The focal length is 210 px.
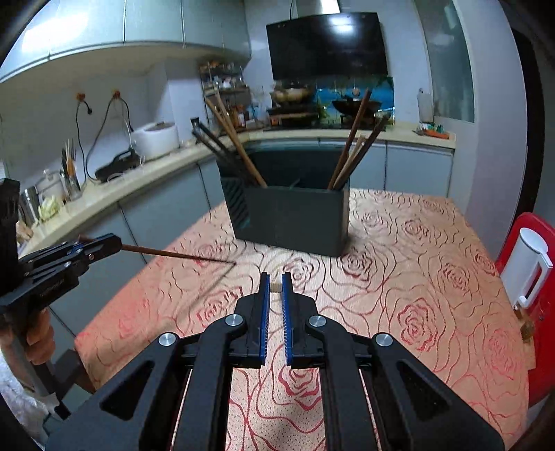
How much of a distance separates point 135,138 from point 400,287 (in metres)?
1.34

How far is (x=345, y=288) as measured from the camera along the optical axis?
0.28m

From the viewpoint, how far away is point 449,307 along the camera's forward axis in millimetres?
202

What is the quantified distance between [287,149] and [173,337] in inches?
12.08

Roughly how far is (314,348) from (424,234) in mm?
391

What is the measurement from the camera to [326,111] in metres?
1.44

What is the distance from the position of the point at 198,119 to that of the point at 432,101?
1605mm

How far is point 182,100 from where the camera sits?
3.741ft

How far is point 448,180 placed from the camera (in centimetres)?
83.6

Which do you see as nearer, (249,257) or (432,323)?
(432,323)

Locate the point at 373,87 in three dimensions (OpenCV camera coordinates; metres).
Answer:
(0.709, -1.012, 1.185)

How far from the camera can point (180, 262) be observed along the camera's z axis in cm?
37.3

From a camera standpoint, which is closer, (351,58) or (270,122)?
(351,58)

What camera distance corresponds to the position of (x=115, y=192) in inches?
22.10

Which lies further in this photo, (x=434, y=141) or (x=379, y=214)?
(x=434, y=141)

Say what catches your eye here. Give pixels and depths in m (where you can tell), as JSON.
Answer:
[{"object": "white jug", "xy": [528, 267]}, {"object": "dark rectangular utensil holder", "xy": [291, 215], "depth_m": 0.328}, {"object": "rose-patterned cloth", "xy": [399, 278], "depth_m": 0.270}, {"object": "dark brown chopstick", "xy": [177, 254]}]

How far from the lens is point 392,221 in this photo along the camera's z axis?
400mm

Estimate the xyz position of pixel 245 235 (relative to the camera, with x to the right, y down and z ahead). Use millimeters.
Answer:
(-57, 15, 403)
